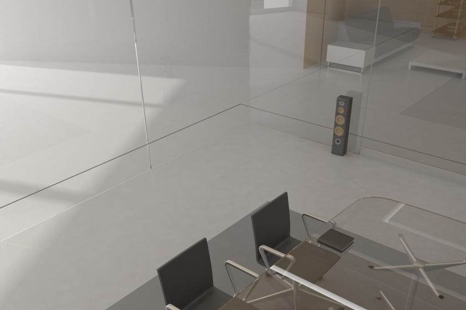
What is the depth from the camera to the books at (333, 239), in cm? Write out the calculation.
Edges: (322, 234), (349, 246)
Physical span across the view ≈ 19.1 cm
Span in the image = √((349 - 322)² + (246 - 234)²) = 30 px
Focal length ≈ 490 px
Distance from the camera = focal length · physical span / span in the image = 490 · 19.1 / 30 = 312.0 cm
